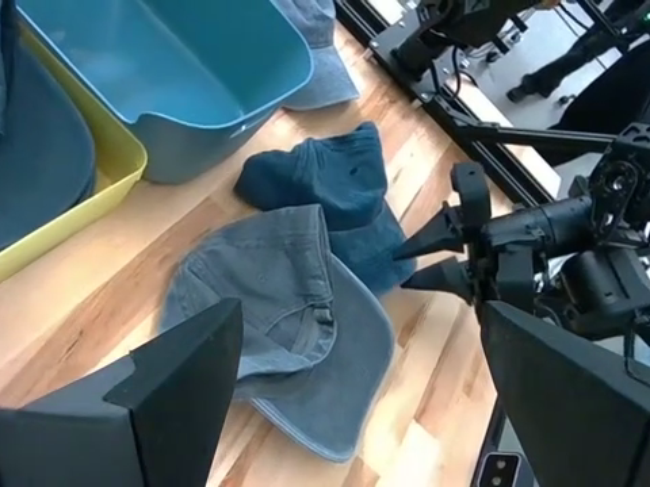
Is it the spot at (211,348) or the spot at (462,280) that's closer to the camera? spot at (211,348)
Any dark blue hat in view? Yes.
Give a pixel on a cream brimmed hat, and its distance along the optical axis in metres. Not visible.
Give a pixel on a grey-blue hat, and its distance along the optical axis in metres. (280,318), 0.42 m
